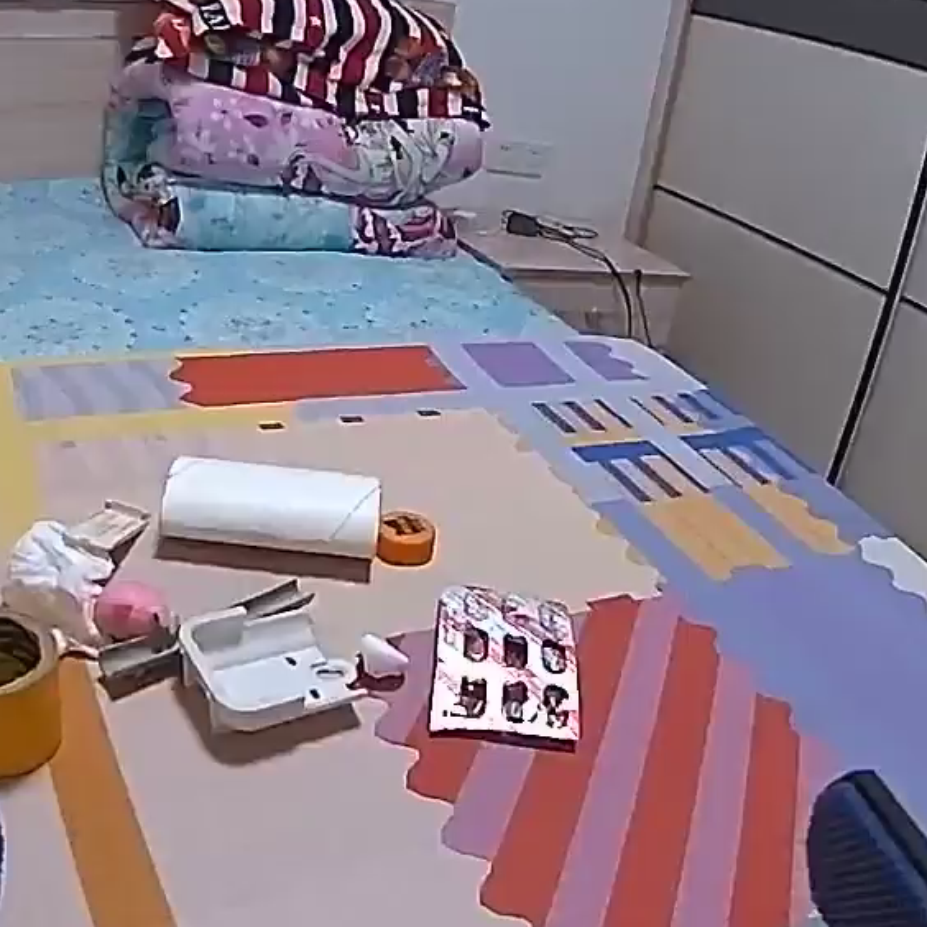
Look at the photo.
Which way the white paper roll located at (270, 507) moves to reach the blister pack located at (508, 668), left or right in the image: right.
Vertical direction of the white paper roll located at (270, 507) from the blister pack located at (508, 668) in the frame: up
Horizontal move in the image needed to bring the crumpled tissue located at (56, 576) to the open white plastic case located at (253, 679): right.
